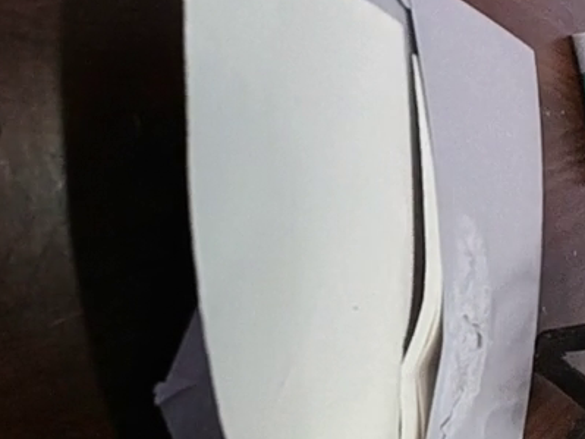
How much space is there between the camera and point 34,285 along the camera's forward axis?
75mm

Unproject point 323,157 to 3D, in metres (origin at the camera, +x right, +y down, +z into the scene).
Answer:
(0.007, -0.014, 0.108)

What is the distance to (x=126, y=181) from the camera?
0.284ft

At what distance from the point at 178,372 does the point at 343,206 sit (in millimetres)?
52

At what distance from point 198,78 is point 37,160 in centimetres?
3.1

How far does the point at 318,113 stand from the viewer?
107 mm

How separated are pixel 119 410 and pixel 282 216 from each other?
4.9cm

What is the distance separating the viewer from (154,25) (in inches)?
3.52

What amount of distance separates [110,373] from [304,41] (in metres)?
0.078

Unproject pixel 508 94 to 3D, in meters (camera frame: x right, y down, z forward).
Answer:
(0.086, -0.050, 0.181)

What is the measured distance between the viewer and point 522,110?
0.620ft

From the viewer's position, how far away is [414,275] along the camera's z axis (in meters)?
0.136

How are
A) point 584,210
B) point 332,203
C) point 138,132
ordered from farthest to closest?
point 584,210 → point 332,203 → point 138,132

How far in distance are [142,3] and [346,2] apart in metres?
0.054

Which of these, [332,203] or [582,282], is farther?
[582,282]

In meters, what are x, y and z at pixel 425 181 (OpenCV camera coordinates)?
(0.039, -0.011, 0.142)

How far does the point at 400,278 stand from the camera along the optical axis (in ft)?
0.431

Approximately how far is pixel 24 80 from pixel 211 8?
35 mm

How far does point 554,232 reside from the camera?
0.692 ft

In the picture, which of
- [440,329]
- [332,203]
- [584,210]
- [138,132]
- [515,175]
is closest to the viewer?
[138,132]

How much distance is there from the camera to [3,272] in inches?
2.83

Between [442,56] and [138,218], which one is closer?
[138,218]

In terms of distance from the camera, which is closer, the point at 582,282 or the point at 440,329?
the point at 440,329
